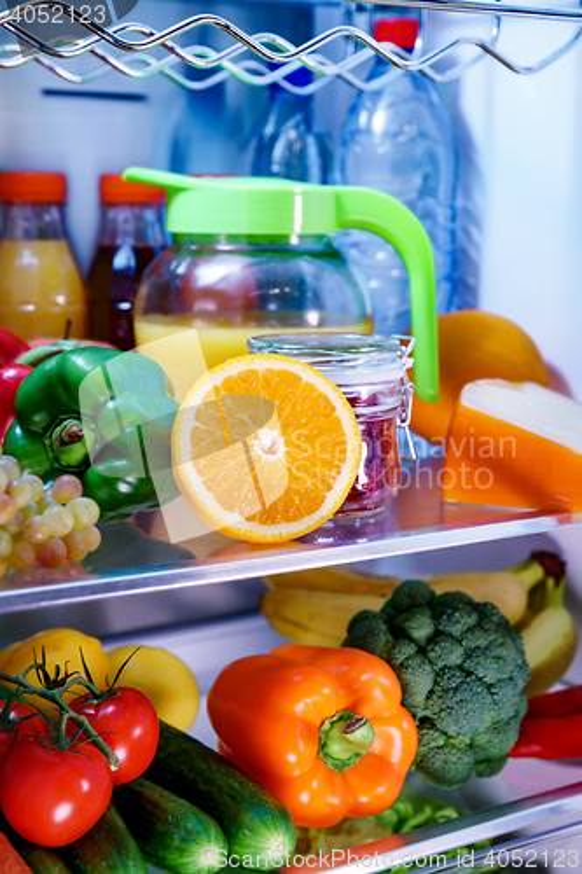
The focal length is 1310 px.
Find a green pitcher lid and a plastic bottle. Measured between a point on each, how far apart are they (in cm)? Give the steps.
Green pitcher lid: pixel (317, 221), depth ≈ 66.0 cm
Plastic bottle: pixel (404, 172), depth ≈ 81.0 cm
Difference across the image ≈ 7.9 cm
Depth difference = 81.0 - 66.0 = 15.0 cm
Straight-line distance = √(difference across the image² + depth difference²) = √(7.9² + 15.0²) = 17.0 cm
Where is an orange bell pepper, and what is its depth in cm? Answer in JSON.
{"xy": [317, 729], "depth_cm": 63.8}
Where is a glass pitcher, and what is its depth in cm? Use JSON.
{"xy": [268, 270], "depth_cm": 66.7}
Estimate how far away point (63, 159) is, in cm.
75.9
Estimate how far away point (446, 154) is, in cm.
80.7
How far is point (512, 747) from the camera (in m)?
0.703
